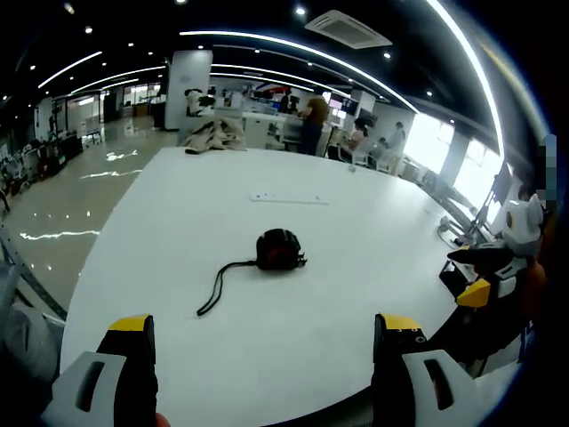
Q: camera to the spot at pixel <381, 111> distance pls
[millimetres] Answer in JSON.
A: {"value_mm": 5158}
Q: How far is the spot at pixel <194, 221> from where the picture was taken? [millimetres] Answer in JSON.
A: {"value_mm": 470}
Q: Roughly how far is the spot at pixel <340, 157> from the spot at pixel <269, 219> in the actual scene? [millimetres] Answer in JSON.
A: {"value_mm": 2879}
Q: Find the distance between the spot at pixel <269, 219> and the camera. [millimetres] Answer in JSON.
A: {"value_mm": 536}
